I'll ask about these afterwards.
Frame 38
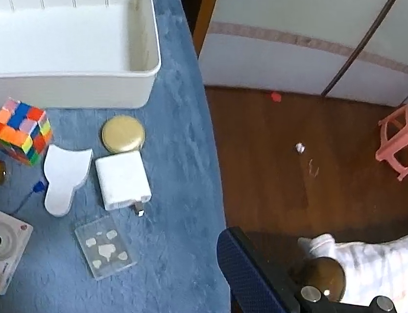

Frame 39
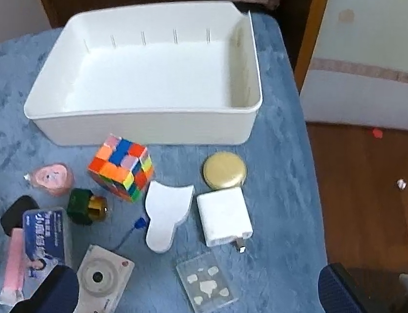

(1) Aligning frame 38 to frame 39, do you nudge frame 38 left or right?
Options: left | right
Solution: right
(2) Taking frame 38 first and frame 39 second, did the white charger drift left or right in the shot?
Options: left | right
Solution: right
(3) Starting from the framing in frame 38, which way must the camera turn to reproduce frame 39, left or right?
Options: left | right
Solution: left
